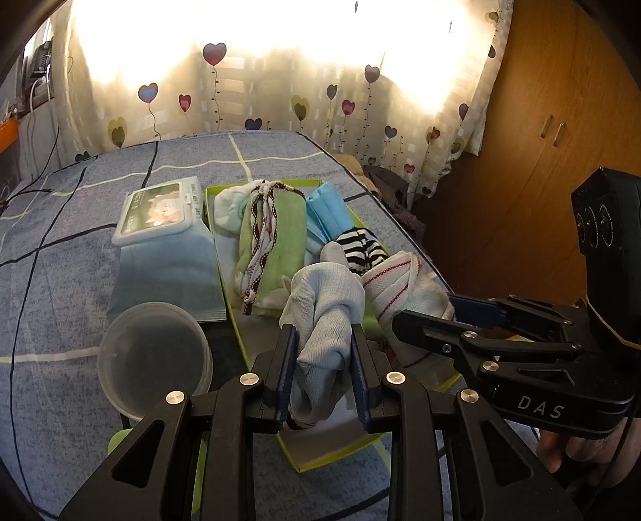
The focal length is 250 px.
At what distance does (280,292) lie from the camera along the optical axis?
179 mm

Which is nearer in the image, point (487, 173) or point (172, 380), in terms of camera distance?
point (172, 380)

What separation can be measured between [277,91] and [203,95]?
192mm

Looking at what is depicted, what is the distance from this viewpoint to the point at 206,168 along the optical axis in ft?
1.133

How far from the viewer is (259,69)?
0.427 m

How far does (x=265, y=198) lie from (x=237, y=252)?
0.186 ft

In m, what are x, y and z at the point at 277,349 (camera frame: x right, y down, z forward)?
(-0.017, 0.033, 0.095)

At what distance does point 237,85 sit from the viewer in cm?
44.8

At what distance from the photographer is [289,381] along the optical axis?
8.7cm

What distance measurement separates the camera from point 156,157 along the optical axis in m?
0.350

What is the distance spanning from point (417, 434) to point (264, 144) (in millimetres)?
522

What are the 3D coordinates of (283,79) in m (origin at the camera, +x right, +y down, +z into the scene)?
(-0.088, -0.482, 0.485)

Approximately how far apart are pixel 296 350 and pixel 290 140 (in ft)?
1.618

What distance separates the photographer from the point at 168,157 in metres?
0.355

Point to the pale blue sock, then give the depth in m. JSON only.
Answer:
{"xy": [325, 305], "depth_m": 0.115}

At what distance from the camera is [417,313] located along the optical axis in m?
0.128

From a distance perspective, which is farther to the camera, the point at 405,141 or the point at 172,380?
the point at 405,141

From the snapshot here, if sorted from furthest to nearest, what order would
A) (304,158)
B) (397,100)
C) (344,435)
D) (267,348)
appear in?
1. (397,100)
2. (304,158)
3. (267,348)
4. (344,435)
